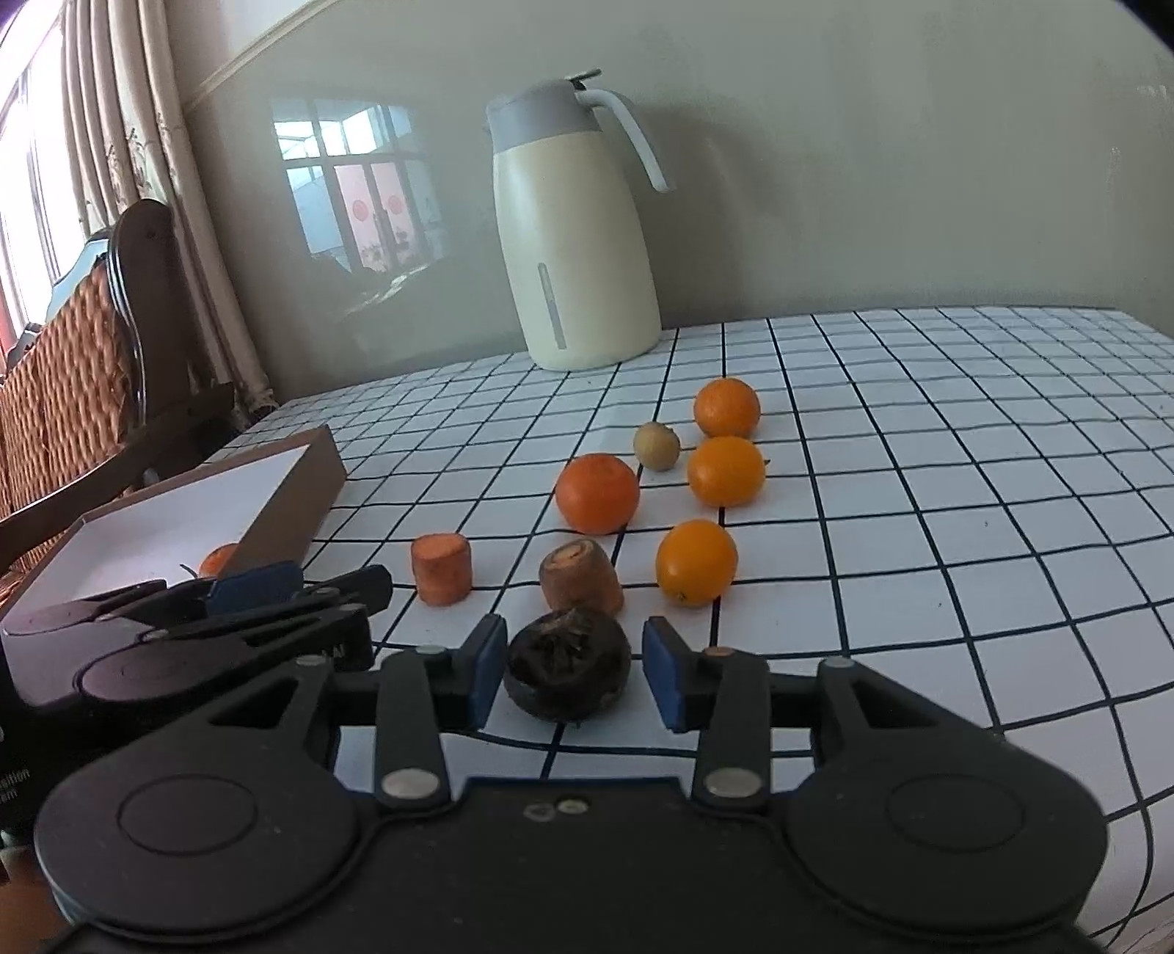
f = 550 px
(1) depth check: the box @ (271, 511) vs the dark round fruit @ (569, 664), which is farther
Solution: box
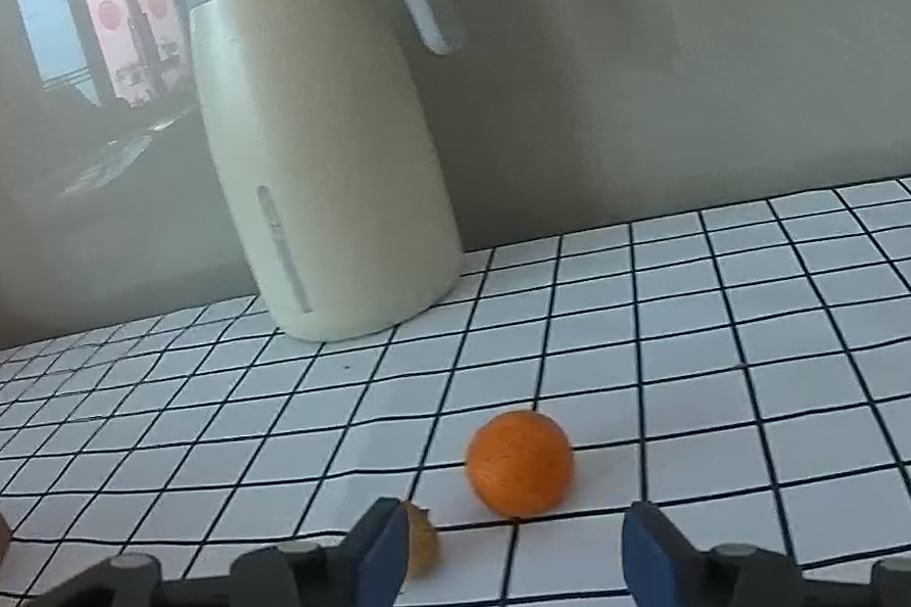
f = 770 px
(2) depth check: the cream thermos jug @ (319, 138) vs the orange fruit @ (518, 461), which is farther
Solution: cream thermos jug
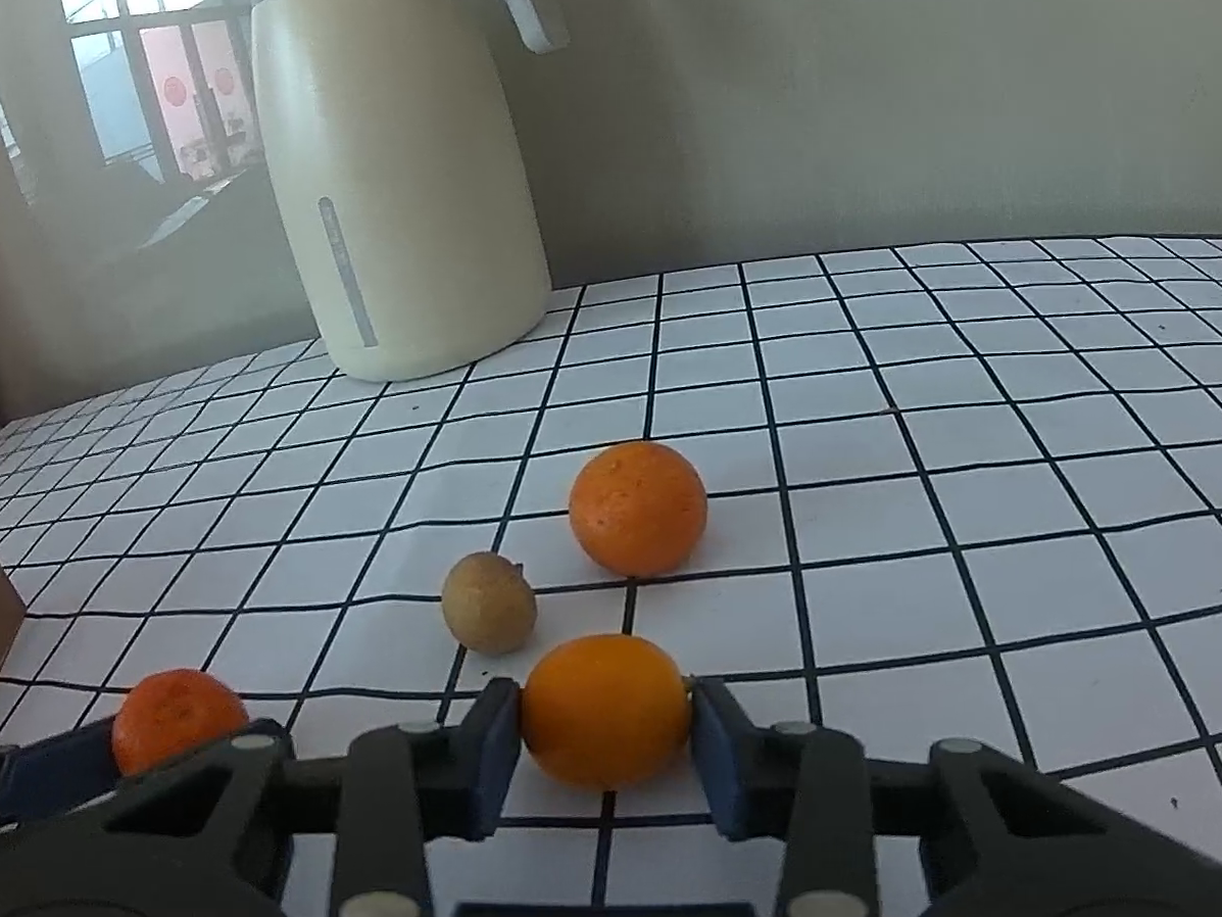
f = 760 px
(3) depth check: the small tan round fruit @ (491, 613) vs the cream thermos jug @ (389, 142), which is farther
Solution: cream thermos jug
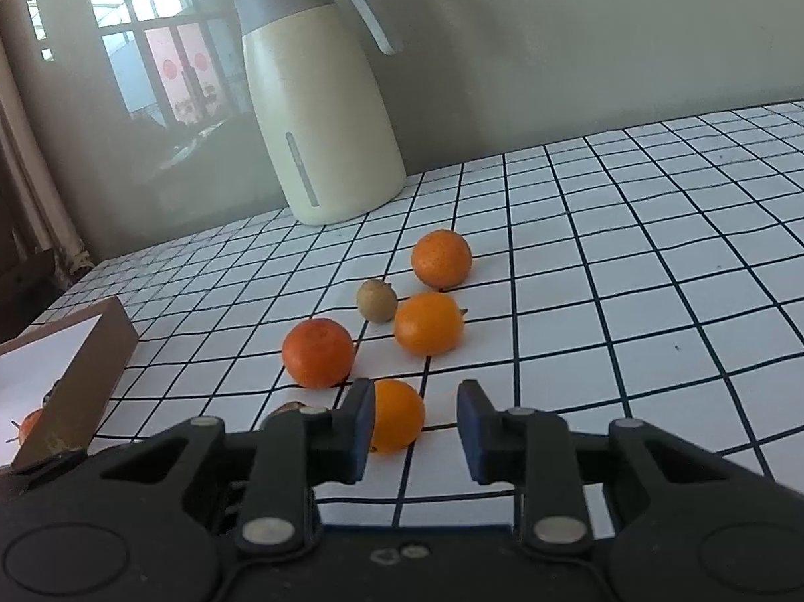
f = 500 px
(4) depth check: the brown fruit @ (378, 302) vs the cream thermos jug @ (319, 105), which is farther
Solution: cream thermos jug
